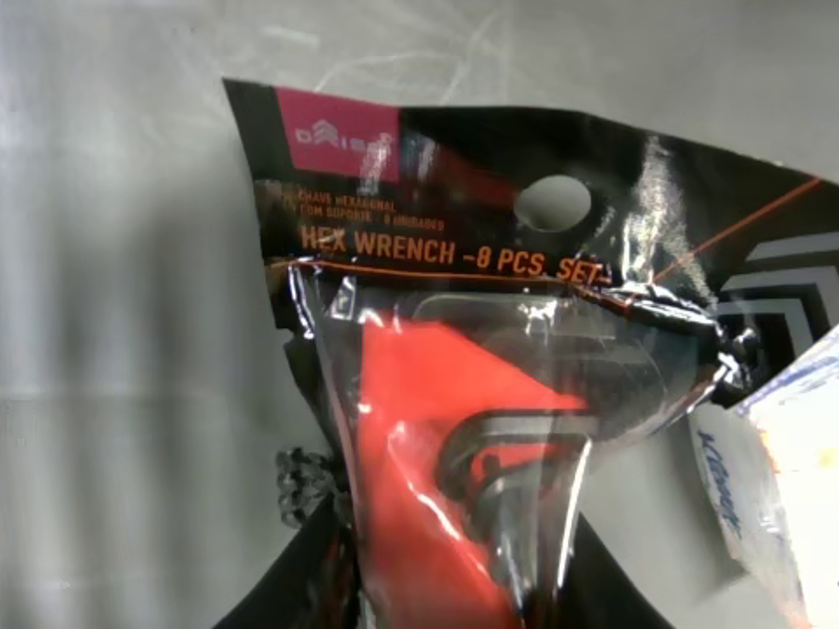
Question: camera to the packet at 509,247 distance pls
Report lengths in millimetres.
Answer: 92 mm

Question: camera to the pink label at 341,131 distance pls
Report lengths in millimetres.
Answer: 84 mm

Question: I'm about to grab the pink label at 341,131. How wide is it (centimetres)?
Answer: 1.1 cm

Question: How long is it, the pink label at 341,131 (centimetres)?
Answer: 1.7 cm

